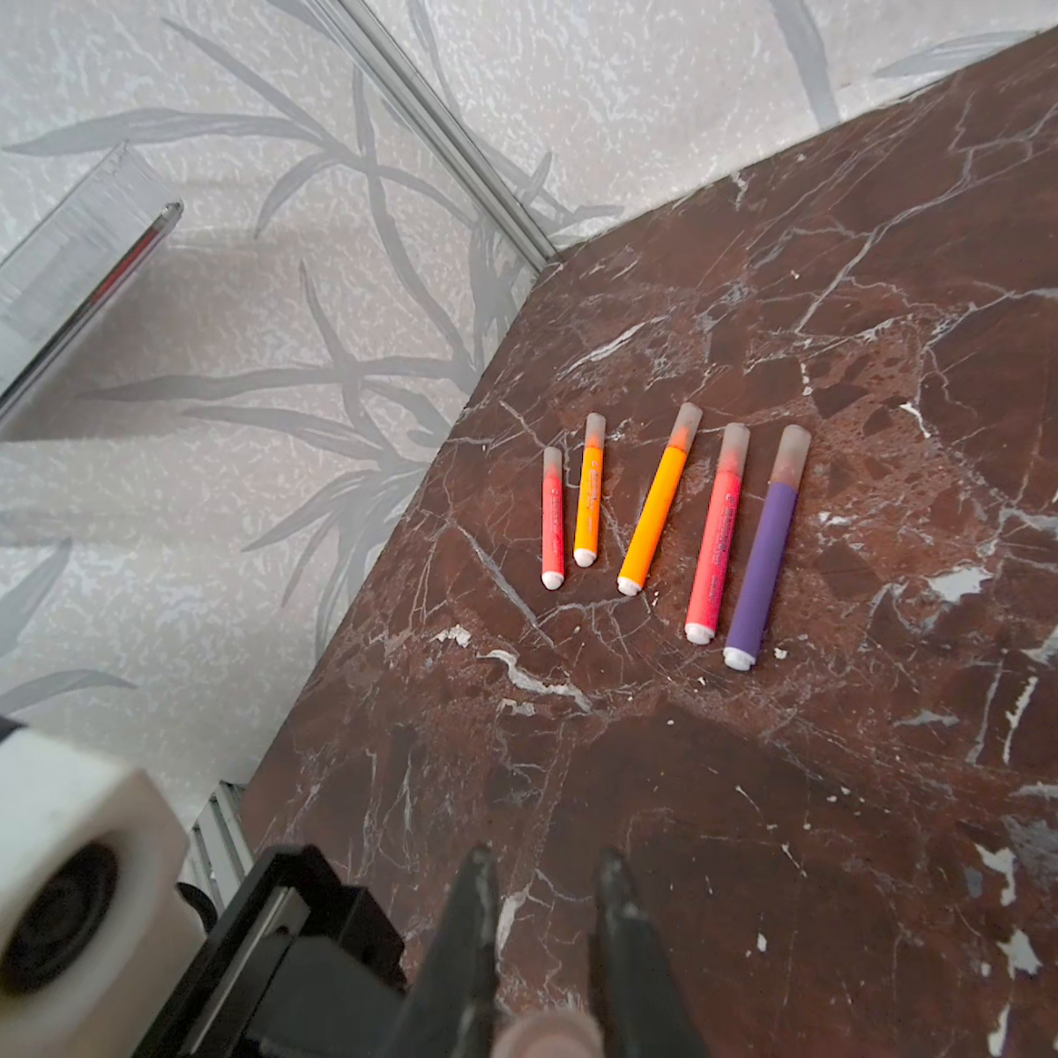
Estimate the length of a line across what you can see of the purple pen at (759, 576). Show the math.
Actual span ≈ 13.4 cm
Edges: (737, 669), (797, 427)
Span in the image = √((797 − 737)² + (669 − 427)²) = 249 px
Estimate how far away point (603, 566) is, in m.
0.404
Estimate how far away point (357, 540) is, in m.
0.718
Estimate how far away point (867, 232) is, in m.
0.392
